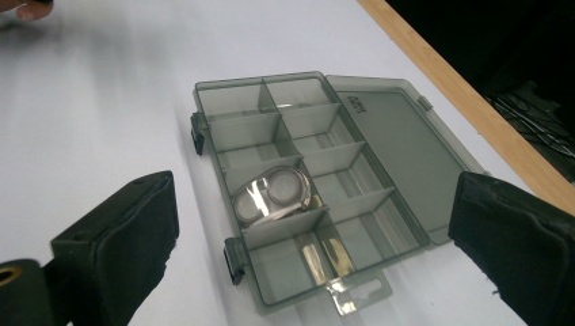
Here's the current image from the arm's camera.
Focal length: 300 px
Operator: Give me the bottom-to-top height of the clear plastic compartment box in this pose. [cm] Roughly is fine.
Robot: approx. 4 cm
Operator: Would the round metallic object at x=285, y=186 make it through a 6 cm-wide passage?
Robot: yes
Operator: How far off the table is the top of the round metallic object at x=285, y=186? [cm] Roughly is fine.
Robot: approx. 4 cm
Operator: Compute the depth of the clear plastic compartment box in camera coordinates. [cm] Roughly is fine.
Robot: approx. 25 cm
